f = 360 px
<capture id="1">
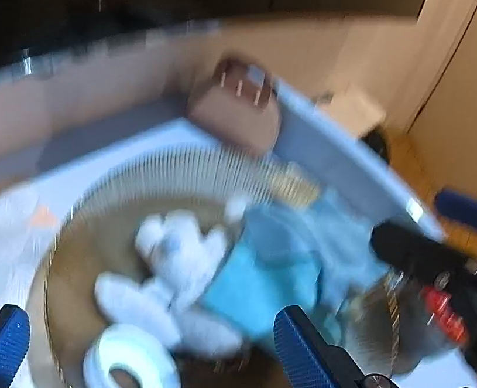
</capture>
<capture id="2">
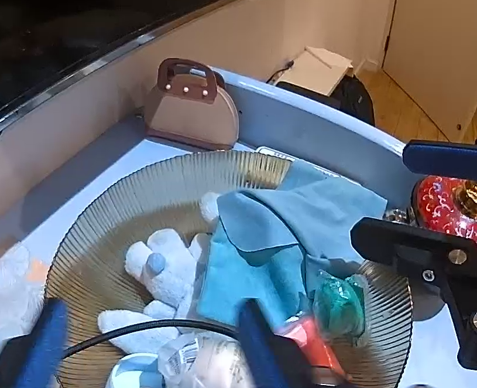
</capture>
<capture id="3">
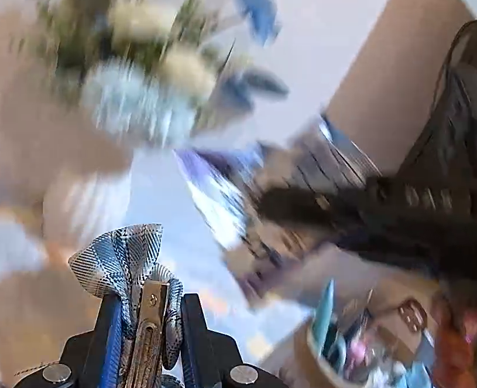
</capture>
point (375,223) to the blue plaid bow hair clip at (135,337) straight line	4.1 in.
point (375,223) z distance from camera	5.7 in.
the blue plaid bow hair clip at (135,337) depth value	4.1 in.
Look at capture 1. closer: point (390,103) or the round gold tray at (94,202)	The round gold tray at (94,202).
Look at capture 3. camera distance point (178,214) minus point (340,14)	3.3 in.
